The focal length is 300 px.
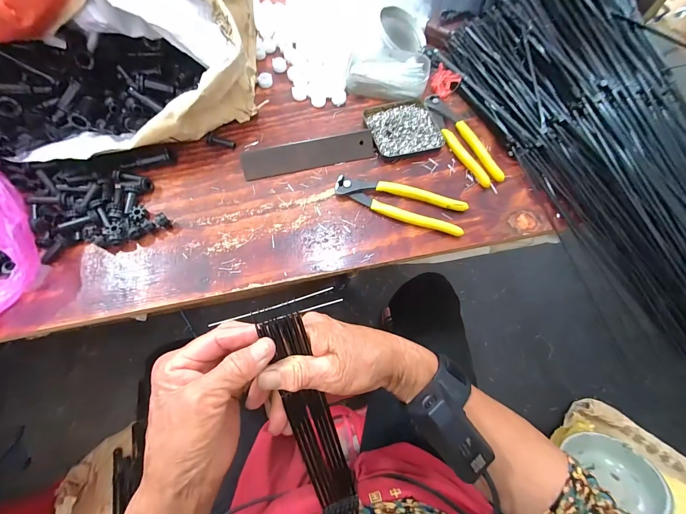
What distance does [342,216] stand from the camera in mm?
384

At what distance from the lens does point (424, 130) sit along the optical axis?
430 mm

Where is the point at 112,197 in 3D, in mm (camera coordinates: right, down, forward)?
(-287, -74, 376)

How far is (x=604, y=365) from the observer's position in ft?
3.088

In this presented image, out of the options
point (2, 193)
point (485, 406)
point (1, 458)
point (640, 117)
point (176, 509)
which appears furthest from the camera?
point (1, 458)

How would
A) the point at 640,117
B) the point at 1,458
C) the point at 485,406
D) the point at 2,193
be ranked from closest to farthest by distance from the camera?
the point at 485,406 → the point at 2,193 → the point at 640,117 → the point at 1,458

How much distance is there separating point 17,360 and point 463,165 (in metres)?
1.396

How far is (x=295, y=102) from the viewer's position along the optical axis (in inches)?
18.04

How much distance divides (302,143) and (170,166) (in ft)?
0.598

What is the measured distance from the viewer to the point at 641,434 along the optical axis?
32.77 inches

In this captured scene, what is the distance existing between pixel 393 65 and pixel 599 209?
34.8 centimetres

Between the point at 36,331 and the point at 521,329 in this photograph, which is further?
the point at 521,329

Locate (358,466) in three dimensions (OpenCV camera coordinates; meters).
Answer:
(0.021, 0.280, 0.403)

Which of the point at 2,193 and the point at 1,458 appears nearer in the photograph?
the point at 2,193

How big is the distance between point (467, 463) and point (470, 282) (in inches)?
35.57

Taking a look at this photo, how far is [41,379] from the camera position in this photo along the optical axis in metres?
0.966

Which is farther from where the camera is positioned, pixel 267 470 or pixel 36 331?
pixel 267 470

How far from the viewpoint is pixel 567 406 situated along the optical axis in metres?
0.933

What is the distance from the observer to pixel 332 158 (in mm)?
414

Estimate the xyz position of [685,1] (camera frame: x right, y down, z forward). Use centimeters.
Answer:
(105.0, -78.6, 92.7)

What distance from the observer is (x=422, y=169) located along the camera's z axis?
1.356 ft

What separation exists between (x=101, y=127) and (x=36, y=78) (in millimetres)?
103

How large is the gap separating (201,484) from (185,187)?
1.091 feet
